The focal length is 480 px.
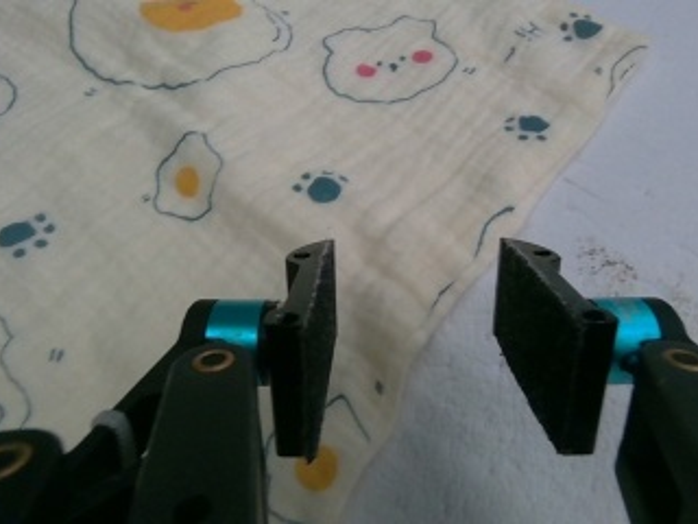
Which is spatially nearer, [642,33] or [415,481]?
[415,481]

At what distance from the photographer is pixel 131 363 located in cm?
13.0

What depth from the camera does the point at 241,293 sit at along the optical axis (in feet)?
0.457

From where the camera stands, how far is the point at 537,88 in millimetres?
184

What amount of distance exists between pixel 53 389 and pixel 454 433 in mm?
104

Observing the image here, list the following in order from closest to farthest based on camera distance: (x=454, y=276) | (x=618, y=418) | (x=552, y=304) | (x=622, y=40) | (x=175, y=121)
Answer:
(x=552, y=304) → (x=618, y=418) → (x=454, y=276) → (x=175, y=121) → (x=622, y=40)

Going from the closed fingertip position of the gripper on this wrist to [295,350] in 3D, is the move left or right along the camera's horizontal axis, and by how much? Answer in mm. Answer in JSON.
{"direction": "left", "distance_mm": 21}

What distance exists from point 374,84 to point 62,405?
0.149m

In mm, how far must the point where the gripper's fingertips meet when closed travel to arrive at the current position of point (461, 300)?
32

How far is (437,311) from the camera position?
5.32 inches

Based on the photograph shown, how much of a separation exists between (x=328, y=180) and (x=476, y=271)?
0.191 feet

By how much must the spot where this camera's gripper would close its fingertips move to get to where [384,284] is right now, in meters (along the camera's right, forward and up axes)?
(-0.003, 0.028, 0.000)

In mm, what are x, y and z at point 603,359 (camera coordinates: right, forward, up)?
(38, 69, -15)

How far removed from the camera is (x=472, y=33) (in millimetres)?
202

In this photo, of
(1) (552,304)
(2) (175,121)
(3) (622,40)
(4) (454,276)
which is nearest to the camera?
(1) (552,304)

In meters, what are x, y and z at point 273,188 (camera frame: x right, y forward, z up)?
(-0.025, 0.160, 0.024)

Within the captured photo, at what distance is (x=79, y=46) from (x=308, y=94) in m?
0.102

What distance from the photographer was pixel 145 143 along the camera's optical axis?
17.2 centimetres

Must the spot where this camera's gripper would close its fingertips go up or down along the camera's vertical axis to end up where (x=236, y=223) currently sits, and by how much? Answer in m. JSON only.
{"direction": "up", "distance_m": 0.019}

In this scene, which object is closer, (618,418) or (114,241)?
(618,418)

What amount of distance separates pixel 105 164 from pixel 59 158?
0.017 meters

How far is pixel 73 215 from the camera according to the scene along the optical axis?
15.5 cm

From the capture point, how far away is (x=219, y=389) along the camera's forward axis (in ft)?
0.205

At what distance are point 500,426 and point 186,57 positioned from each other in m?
0.181

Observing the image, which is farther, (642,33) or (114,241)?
(642,33)

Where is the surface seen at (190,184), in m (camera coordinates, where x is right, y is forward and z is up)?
(-0.053, 0.161, 0.026)

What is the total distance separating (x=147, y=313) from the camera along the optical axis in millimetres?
137
